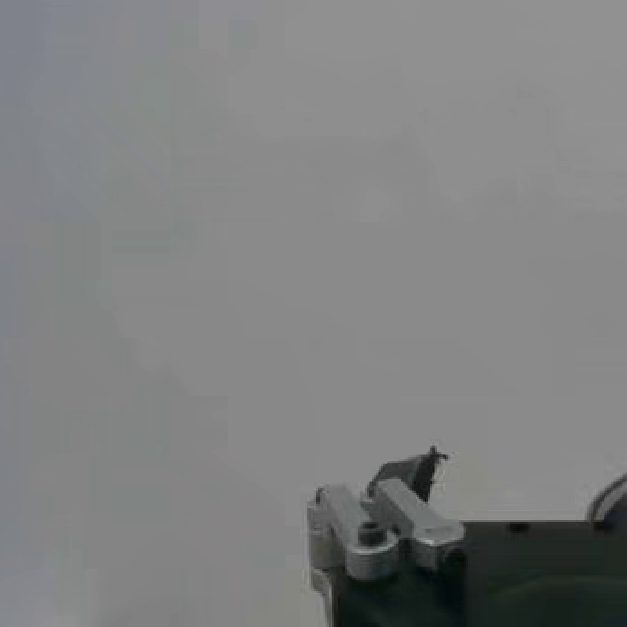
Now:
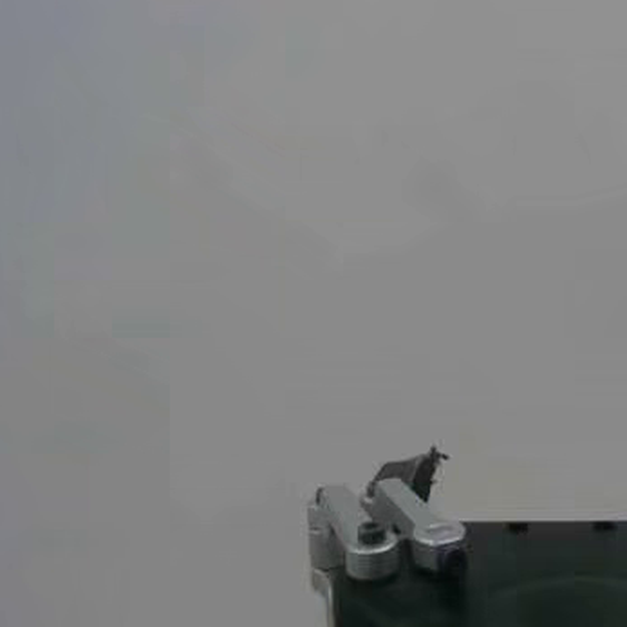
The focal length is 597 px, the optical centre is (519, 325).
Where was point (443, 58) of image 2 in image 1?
[439, 41]
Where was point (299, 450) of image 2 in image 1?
[210, 379]
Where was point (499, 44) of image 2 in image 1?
[495, 43]
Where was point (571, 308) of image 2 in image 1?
[502, 306]
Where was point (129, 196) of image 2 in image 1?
[91, 87]
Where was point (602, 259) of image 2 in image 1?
[540, 269]
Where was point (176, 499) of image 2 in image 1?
[73, 399]
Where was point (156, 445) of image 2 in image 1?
[64, 341]
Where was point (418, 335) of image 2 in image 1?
[352, 297]
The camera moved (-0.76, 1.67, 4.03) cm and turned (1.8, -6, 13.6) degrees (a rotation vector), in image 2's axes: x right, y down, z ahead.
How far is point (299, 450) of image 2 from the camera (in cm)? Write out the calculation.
Match in image 1: (210, 379)
Lens distortion: small
Corrected for the turn = (210, 379) rotated by (-1.8, 6, -13.6) degrees = (306, 456)
Disparity in x = 306 - 299 = 7 px, too small to triangulate
Depth by eye ~ 68.6 cm
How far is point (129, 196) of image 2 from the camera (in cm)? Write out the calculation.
Match in image 1: (91, 87)
Lens distortion: too large to triangulate
Depth by eye ~ 71.1 cm
